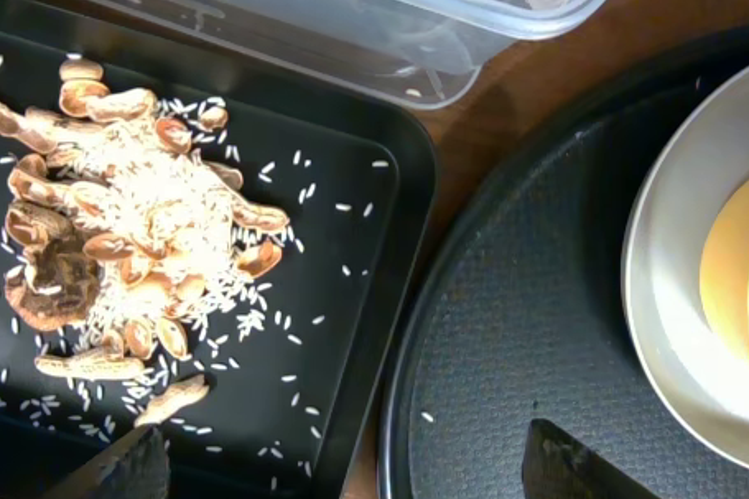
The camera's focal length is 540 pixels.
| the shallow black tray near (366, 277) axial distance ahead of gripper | 5.4 inches |
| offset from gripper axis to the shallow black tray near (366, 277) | 0.3 inches to the right / 1.5 inches down |
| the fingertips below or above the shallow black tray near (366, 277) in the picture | below |
